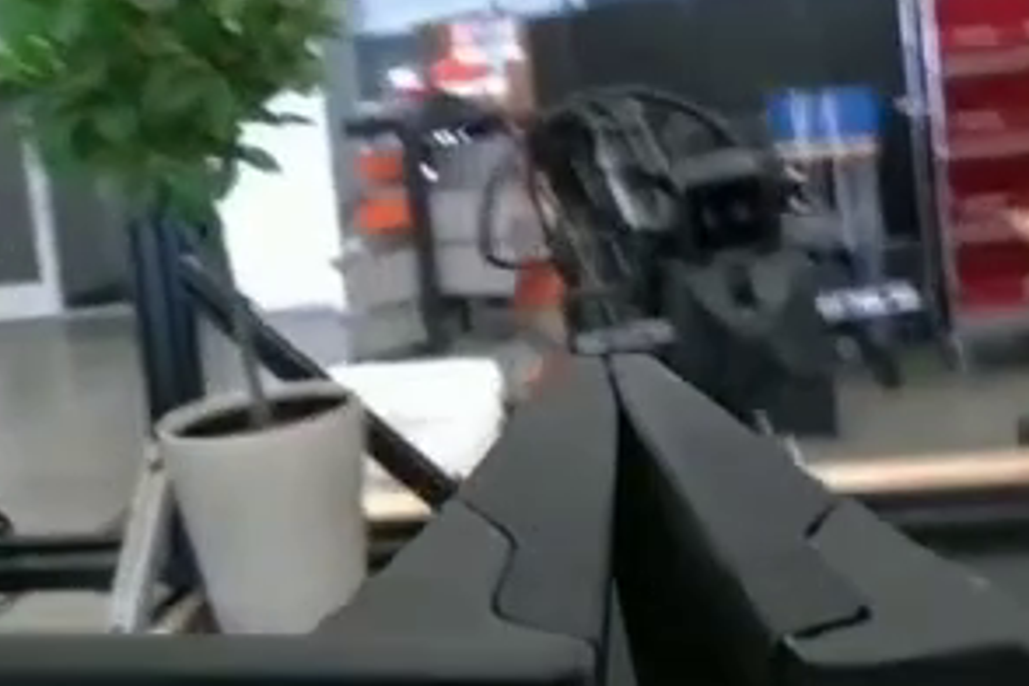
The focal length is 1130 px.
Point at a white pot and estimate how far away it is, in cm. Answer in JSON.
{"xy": [264, 481], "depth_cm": 66.5}
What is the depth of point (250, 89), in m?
0.658
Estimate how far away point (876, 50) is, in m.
4.488
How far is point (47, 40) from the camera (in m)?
0.623
